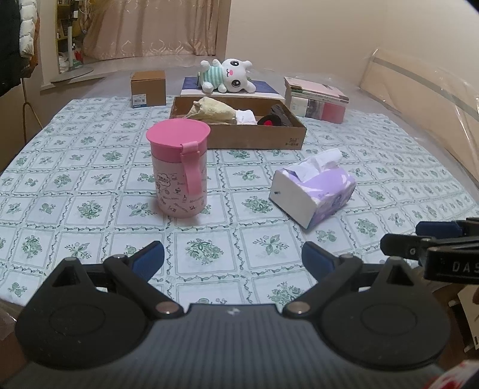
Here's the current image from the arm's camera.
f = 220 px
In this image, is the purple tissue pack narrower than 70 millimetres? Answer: No.
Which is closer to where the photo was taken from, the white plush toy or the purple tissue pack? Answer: The purple tissue pack.
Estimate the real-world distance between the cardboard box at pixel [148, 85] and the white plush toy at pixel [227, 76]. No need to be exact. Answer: 265 millimetres.
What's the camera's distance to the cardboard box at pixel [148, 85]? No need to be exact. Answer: 658 millimetres.
